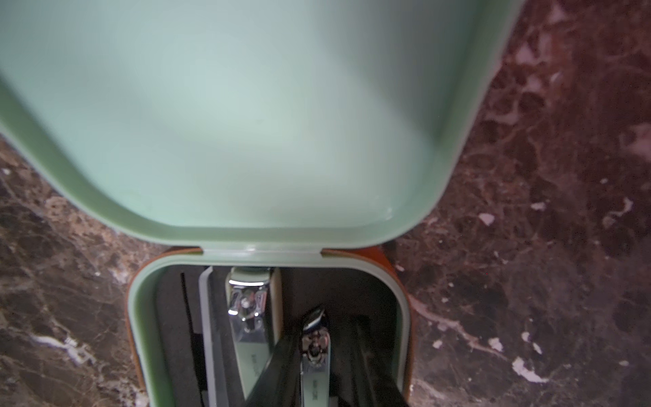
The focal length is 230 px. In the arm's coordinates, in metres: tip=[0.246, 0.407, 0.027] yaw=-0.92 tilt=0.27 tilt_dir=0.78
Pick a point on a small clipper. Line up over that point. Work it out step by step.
Small clipper: at (252, 283)
Going straight down, the gripper lands at: (323, 339)
Gap right in the image ≈ -0.025 m
Gap up in the image ≈ 0.029 m
Image right, in the arm's axes = (cos(yaw), sin(yaw)) = (cos(-0.92), sin(-0.92)) = (0.606, -0.796)
Image up, in the arm's axes = (-sin(yaw), cos(yaw)) = (0.796, 0.606)
Move = gap right × image right + gap up × image up = -0.025 × (0.606, -0.796) + 0.029 × (0.796, 0.606) = (0.008, 0.037) m
Target = tip + move = (0.246, 0.407) + (0.008, 0.037) = (0.254, 0.444) m
Distance to move = √(0.008² + 0.037²) = 0.038 m
Lined up to begin with (within 0.02 m)? 0.038 ≥ 0.02, so no
